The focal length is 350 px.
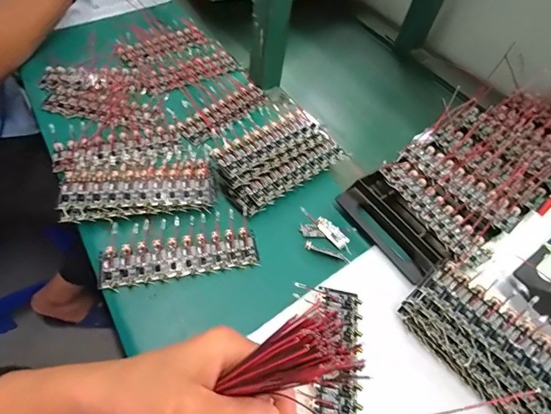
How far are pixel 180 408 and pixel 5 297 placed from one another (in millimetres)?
1019

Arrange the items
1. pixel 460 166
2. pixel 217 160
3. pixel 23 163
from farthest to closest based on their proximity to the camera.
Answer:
pixel 23 163 → pixel 460 166 → pixel 217 160

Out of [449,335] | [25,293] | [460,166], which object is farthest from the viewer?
[25,293]

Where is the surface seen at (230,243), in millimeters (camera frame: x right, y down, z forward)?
(-50, 41, 390)

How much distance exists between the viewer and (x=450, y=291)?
33.3cm

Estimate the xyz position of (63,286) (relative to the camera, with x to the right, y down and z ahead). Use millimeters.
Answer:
(-552, 208, 904)

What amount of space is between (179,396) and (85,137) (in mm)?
378

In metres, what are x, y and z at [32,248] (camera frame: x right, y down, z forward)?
(-0.620, 0.105, 0.885)

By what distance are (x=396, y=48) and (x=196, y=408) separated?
0.761 metres

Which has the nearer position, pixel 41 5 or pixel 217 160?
pixel 217 160

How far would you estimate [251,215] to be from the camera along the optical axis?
40.6cm

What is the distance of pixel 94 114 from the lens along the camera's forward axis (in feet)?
1.610

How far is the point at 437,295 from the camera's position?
1.086 feet

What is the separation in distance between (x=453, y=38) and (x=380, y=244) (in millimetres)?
552

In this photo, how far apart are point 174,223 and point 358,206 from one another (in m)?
0.221

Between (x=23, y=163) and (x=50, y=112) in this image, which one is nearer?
(x=50, y=112)

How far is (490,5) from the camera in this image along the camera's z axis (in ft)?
2.134

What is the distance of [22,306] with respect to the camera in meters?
0.964

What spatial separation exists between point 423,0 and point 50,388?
0.783m

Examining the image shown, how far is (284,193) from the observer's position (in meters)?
0.427

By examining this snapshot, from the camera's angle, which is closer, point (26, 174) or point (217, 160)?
point (217, 160)

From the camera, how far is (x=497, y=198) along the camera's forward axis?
434 mm

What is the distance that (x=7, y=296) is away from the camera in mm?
930
